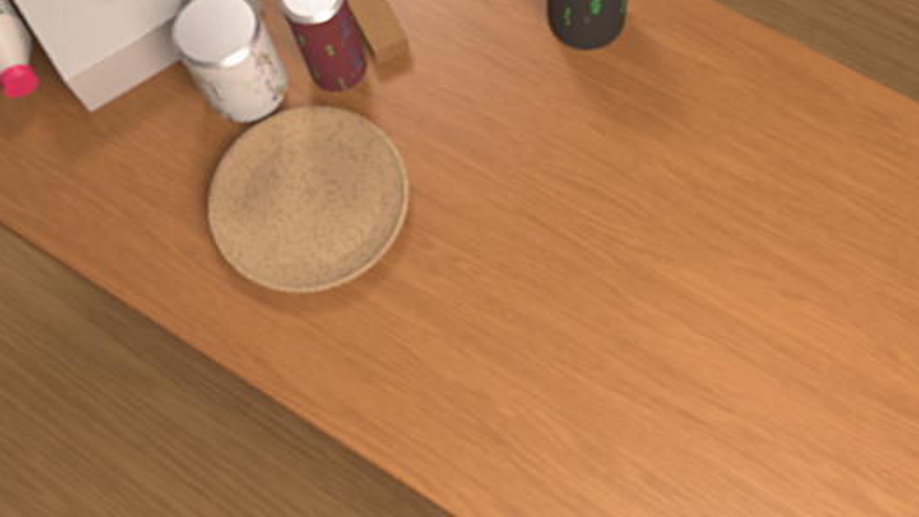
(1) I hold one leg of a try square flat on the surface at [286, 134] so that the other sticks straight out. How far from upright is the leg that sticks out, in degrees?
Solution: 21
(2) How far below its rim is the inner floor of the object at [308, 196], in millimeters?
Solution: 11
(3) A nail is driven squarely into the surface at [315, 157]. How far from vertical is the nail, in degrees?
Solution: 0
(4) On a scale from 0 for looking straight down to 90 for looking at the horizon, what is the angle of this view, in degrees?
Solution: 19
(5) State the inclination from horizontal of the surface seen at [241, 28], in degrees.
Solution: 0
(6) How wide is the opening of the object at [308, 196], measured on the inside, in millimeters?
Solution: 165
